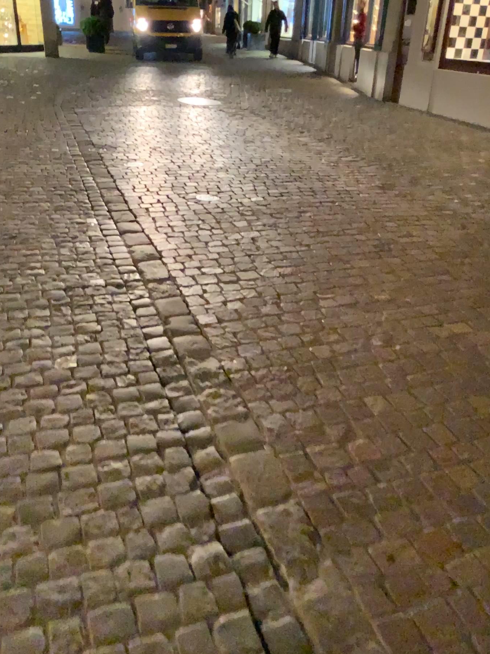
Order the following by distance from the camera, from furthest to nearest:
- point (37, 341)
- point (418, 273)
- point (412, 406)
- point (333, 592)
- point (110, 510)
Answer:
point (418, 273) → point (37, 341) → point (412, 406) → point (110, 510) → point (333, 592)

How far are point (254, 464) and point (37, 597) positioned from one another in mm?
748

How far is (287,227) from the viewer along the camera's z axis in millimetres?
4003

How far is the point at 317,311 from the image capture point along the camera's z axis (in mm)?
2851

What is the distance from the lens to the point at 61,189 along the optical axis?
4.54 meters

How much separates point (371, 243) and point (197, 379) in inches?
76.8

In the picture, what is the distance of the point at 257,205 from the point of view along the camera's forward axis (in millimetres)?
4422

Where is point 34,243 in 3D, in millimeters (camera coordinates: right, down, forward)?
(-1285, -510, 3506)

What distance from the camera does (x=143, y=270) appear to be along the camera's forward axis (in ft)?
10.5

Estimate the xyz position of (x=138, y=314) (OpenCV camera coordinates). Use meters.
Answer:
(-0.51, -0.06, 2.75)

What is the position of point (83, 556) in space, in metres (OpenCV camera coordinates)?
(-0.42, 0.60, 1.52)

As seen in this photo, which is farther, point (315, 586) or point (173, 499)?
point (173, 499)

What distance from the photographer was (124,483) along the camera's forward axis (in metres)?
1.77

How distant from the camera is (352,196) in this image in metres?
4.75

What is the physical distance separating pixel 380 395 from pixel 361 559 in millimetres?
790

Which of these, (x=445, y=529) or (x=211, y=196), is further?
(x=211, y=196)

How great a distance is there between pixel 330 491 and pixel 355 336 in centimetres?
101

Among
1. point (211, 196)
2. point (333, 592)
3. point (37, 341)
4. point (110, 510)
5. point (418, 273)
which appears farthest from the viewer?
point (211, 196)

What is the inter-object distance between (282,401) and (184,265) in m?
1.37

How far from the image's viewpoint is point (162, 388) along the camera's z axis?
224cm

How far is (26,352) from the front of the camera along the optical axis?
2.38 metres

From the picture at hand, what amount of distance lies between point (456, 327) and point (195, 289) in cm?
132
